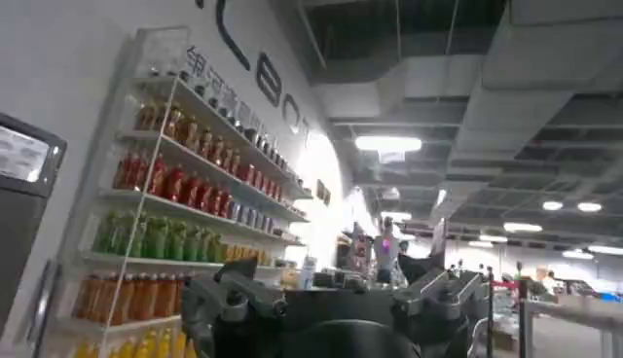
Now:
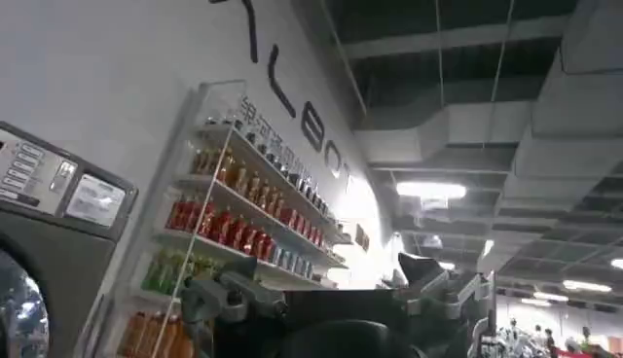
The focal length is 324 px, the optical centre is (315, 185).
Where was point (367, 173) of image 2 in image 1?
[327, 128]
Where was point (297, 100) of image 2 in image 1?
[250, 51]
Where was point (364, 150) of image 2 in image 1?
[323, 104]
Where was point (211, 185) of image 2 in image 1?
[158, 141]
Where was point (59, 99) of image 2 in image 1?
out of view
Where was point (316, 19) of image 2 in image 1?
out of view
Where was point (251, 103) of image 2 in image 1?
[199, 54]
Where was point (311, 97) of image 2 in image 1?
[266, 48]
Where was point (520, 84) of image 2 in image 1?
[473, 36]
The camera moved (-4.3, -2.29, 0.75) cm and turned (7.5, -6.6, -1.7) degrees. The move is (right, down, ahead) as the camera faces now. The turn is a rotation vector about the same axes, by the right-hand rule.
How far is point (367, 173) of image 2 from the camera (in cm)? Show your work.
Same point in image 1: (327, 128)
Lens distortion: small
Corrected for the turn = (327, 128) rotated by (-7.5, 6.6, 1.7) degrees = (365, 172)
Disparity in x = 365 − 367 = -2 px, too small to triangulate
Depth by eye ≈ 583.4 cm
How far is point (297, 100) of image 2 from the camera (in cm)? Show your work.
Same point in image 1: (250, 51)
Lens distortion: small
Corrected for the turn = (250, 51) rotated by (-7.5, 6.6, 1.7) degrees = (293, 99)
Disparity in x = 293 − 297 = -4 px, too small to triangulate
Depth by eye ≈ 327.4 cm
